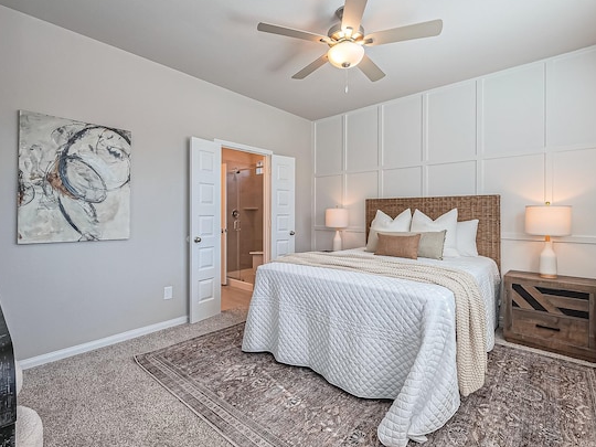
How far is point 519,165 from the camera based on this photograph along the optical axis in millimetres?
3207

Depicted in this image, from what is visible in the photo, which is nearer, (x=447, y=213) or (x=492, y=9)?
(x=492, y=9)

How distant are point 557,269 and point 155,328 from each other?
3.93m

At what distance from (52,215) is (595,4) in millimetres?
4276

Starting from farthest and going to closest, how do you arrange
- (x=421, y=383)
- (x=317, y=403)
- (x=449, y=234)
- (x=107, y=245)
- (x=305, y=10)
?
(x=449, y=234) > (x=107, y=245) > (x=305, y=10) > (x=317, y=403) > (x=421, y=383)

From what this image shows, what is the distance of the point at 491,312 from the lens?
280cm

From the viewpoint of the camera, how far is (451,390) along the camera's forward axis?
66.3 inches

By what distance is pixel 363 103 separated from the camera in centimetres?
414

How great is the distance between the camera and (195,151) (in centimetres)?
326

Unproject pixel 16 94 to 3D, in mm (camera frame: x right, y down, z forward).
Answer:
(-2091, -956, 2205)

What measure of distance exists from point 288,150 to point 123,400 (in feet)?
11.8

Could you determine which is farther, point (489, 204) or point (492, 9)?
point (489, 204)

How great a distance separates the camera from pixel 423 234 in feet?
10.5

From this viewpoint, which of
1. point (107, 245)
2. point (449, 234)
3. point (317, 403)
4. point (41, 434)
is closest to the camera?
point (41, 434)

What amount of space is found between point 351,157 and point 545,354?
3044mm

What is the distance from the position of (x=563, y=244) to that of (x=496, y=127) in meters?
1.31

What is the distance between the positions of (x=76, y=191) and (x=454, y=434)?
3.09 meters

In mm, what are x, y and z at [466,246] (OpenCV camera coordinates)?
(1761, 245, 3322)

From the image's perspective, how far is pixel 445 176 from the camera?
3.67 metres

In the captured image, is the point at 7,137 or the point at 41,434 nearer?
the point at 41,434

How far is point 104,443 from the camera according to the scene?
1.53 metres

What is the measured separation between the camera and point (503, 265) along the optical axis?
3.28 meters

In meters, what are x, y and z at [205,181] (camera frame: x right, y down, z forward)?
(-1.02, -0.46, 3.37)
